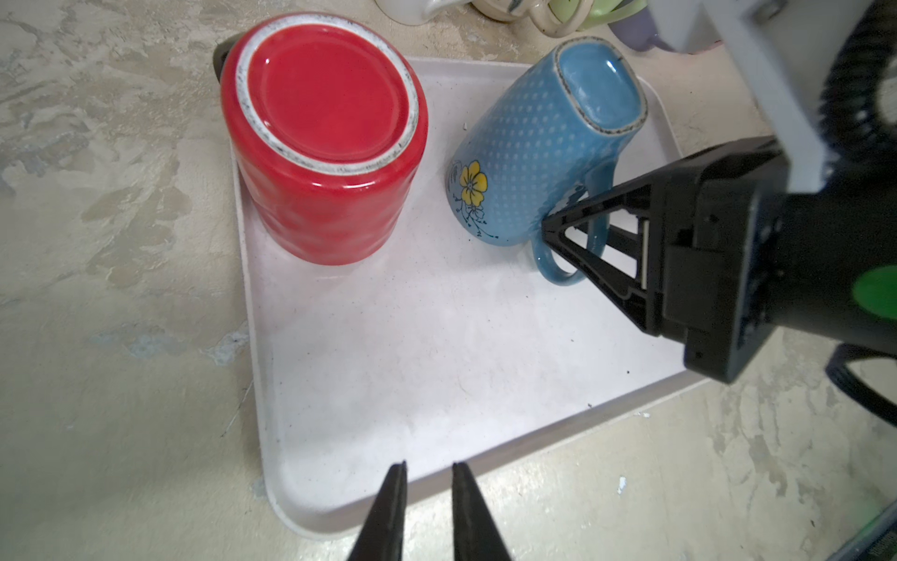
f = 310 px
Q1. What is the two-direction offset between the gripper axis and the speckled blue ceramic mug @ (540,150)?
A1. Right by 0.05 metres, up by 0.07 metres

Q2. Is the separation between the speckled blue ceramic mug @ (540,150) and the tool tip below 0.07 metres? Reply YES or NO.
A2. NO

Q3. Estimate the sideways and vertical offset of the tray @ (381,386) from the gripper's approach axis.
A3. Left by 0.03 metres, down by 0.05 metres

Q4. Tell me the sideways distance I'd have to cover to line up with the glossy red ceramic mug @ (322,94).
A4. Left by 0.04 metres

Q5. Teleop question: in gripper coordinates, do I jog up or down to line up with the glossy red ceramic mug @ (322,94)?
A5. Up

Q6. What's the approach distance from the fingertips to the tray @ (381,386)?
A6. Around 0.07 metres

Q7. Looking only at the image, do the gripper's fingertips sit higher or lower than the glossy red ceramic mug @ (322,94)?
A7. Lower

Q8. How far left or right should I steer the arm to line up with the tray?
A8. Left by 0.03 metres

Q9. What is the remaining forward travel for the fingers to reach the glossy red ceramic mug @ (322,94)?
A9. Around 0.07 metres

